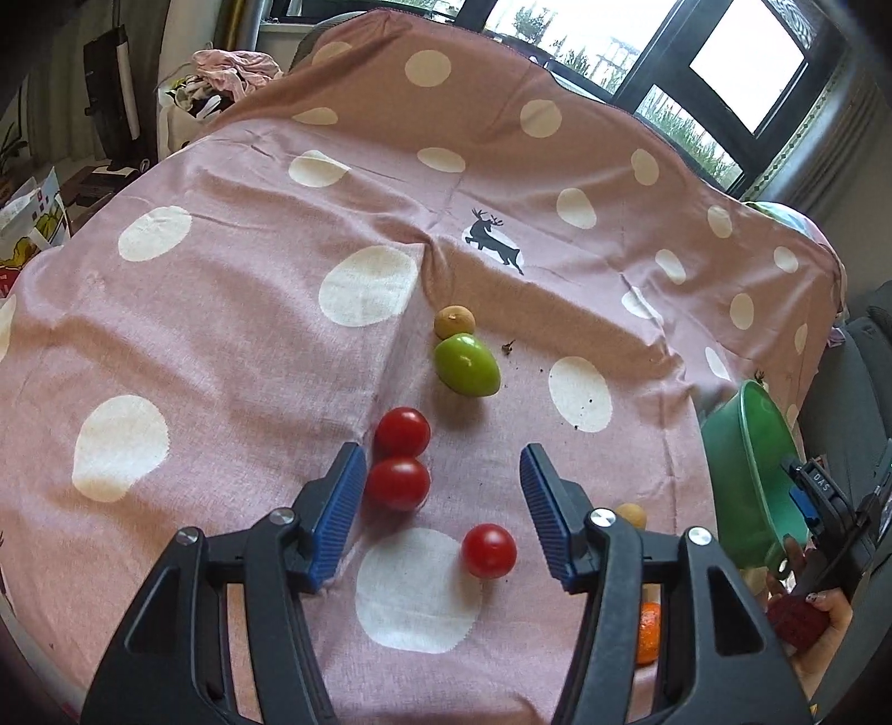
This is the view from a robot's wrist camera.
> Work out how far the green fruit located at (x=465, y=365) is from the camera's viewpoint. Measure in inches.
About 7.9 in
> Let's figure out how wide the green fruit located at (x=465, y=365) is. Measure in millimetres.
About 35 mm
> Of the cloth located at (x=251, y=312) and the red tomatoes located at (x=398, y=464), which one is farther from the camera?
The cloth
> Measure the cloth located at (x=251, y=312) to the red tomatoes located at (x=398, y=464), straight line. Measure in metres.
About 0.131 m
